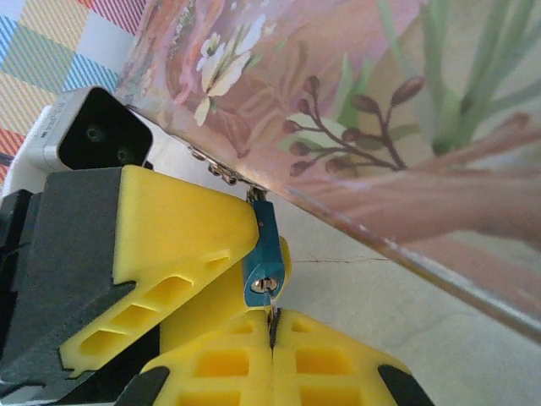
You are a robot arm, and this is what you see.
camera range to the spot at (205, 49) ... 10.6 centimetres
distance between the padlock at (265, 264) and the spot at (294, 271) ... 7.5 centimetres
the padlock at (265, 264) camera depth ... 9.6 centimetres
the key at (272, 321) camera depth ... 8.2 centimetres
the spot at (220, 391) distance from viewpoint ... 5.8 centimetres
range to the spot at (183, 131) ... 10.1 centimetres
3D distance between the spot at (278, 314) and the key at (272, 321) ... 0.5 centimetres
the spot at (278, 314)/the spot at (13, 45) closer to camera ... The spot at (278, 314)
